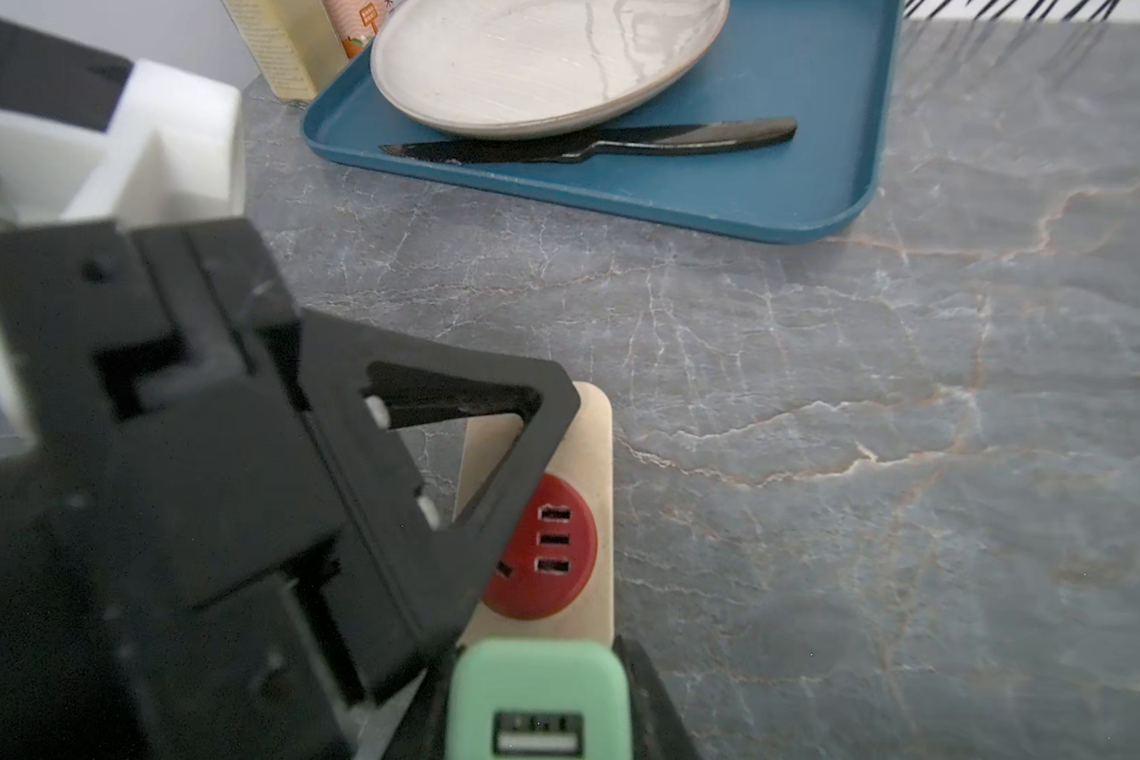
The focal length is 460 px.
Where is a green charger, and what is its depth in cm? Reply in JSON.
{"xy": [539, 734], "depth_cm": 6.8}
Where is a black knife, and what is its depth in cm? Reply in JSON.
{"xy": [741, 135], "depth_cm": 22.1}
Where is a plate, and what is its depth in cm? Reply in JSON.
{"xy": [492, 63], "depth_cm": 27.9}
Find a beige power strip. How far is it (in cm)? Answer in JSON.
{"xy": [580, 463], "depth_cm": 13.6}
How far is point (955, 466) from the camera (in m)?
0.146
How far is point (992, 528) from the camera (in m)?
0.136
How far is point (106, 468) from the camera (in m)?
0.044
